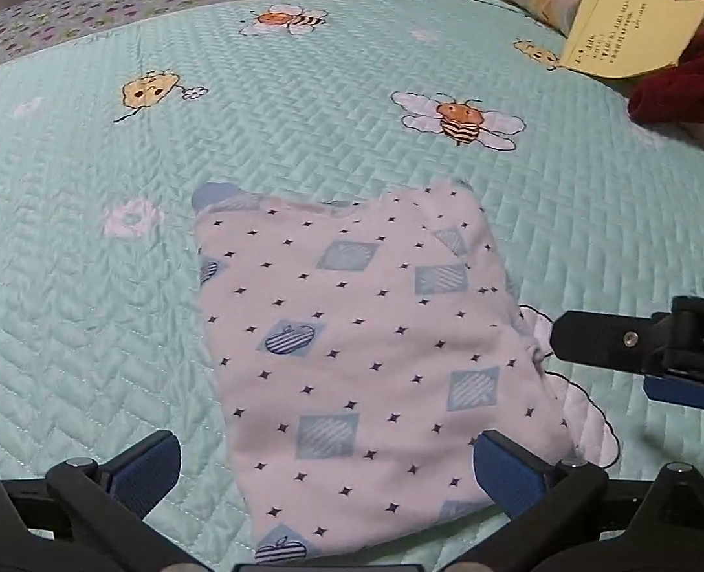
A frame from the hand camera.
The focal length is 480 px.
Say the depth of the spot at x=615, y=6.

I'd say 24.8 in.

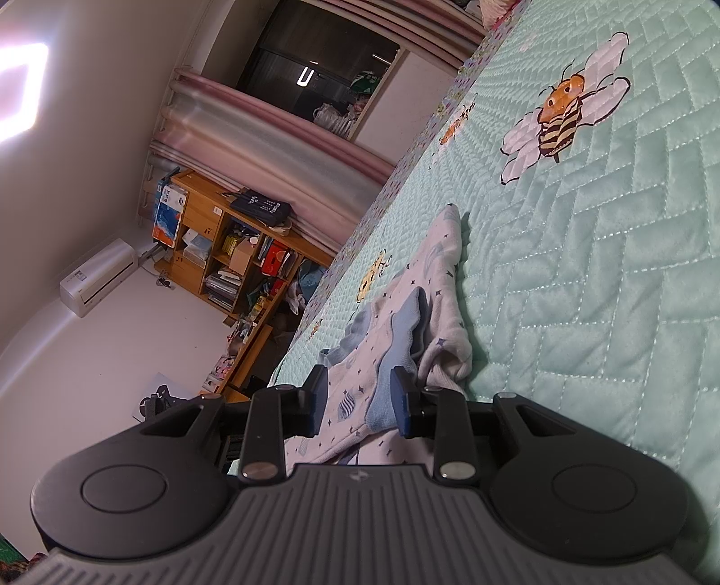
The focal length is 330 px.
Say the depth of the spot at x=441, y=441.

I'd say 2.6 in.

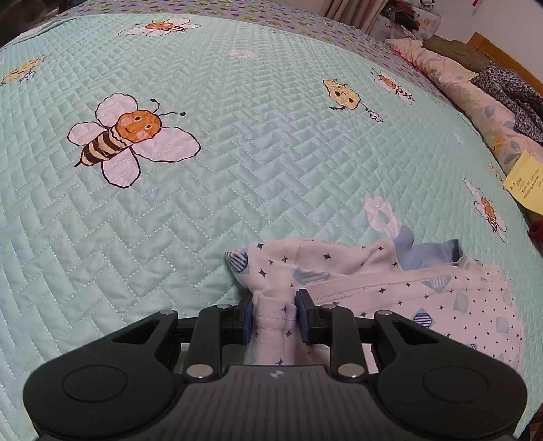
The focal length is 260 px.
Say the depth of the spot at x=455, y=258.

I'd say 9.0 in.

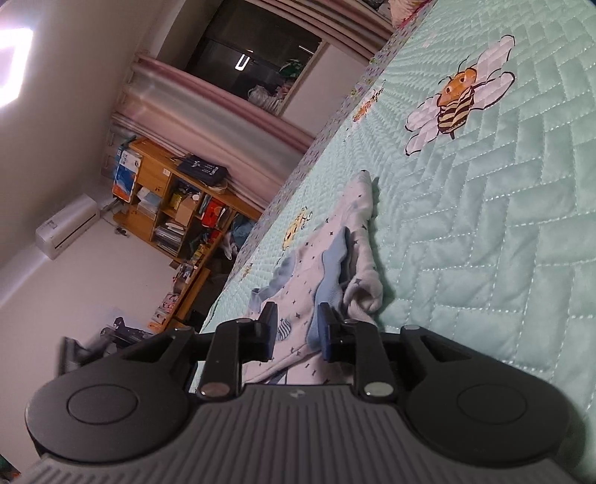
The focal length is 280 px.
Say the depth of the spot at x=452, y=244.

I'd say 4.3 in.

